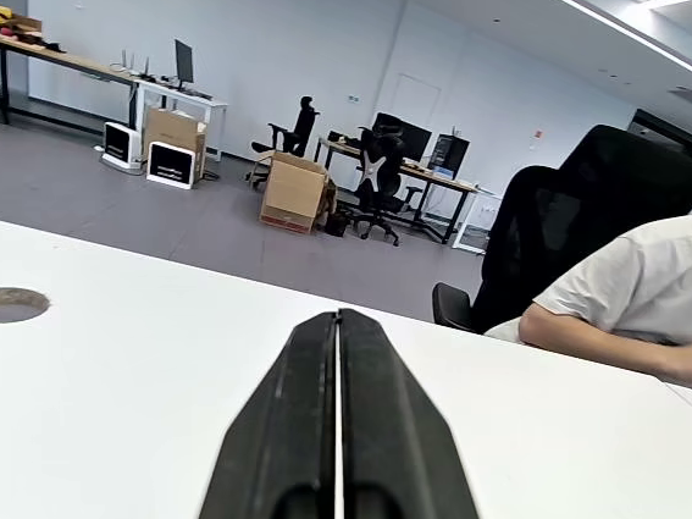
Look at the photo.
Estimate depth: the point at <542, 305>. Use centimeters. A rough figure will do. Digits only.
71
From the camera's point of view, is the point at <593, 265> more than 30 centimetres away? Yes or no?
yes
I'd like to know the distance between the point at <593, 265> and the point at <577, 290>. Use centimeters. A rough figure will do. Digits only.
6
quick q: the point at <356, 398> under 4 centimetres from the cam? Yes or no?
no
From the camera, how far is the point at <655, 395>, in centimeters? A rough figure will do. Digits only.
52
